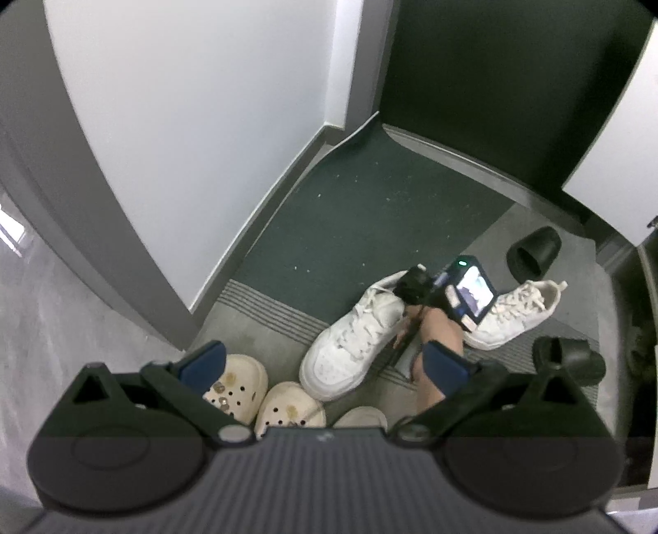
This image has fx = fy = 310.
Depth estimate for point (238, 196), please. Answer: 53.8 centimeters
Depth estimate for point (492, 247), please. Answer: 72.7 centimeters
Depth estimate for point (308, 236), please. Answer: 67.9 centimeters
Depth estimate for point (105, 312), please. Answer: 54.4 centimeters
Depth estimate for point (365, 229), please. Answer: 70.7 centimeters
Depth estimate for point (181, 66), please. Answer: 25.4 centimeters
